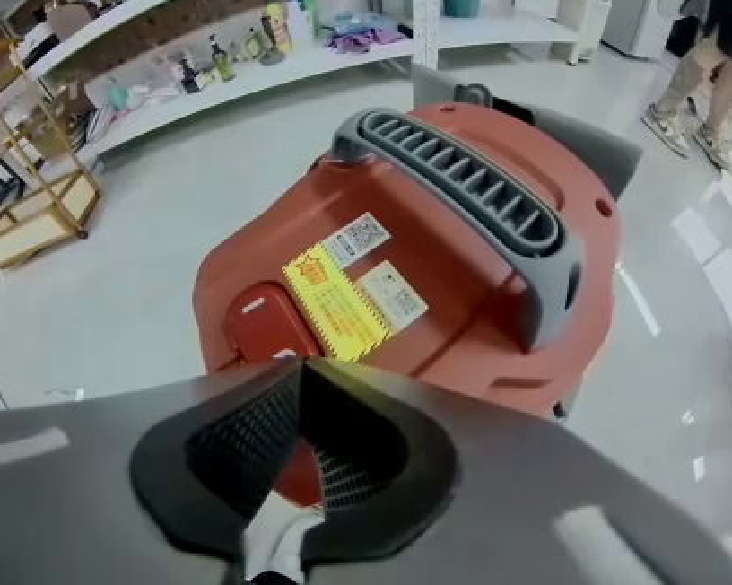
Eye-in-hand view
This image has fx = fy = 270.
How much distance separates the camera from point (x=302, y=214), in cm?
Around 14.9 cm
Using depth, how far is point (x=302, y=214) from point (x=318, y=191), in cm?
Around 1.9 cm
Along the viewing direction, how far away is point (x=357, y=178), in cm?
Around 15.1 cm
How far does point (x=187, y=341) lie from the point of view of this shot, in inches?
Around 21.3 in
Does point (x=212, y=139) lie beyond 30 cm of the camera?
Yes
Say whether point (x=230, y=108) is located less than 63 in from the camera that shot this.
Yes
